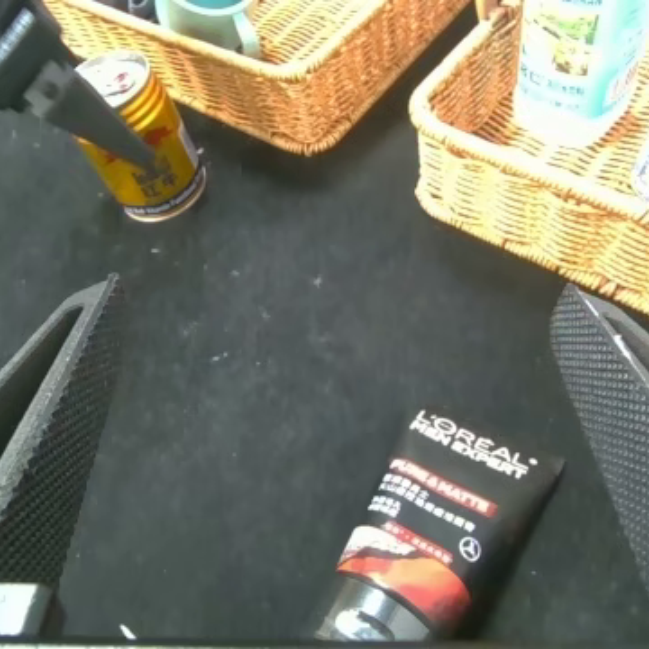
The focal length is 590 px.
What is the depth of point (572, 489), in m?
0.26
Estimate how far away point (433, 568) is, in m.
0.23
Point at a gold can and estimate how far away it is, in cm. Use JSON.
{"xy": [157, 191], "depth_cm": 38.8}
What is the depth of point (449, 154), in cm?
30.7
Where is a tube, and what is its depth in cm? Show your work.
Location: (457, 502)
Endpoints: (367, 512), (486, 572)
Size in pixels = sqrt((486 - 367)**2 + (572 - 512)**2) = 133 px
Actual size ~ 5.2 cm
Distance from the camera = focal length * actual size / size in pixels = 590 * 5.2 / 133 = 23.1 cm
